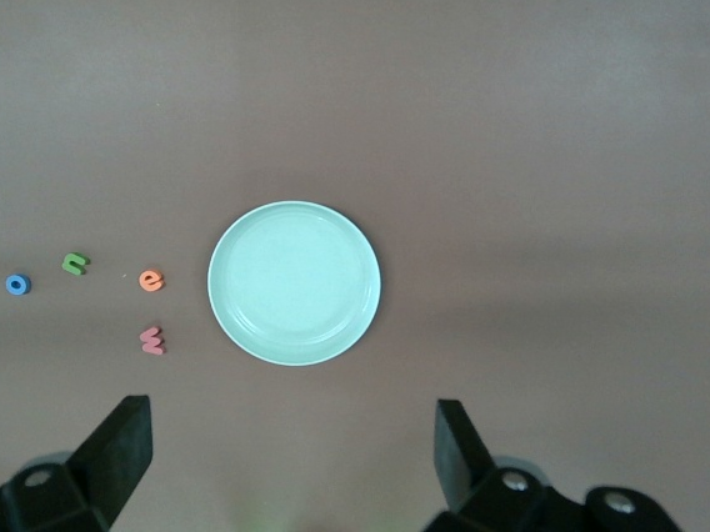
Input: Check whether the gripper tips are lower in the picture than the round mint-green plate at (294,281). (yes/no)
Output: Yes.
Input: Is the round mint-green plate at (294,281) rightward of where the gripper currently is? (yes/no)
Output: No.
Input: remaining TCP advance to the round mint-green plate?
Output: 41.1 centimeters.
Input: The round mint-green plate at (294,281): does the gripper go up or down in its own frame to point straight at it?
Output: Down.
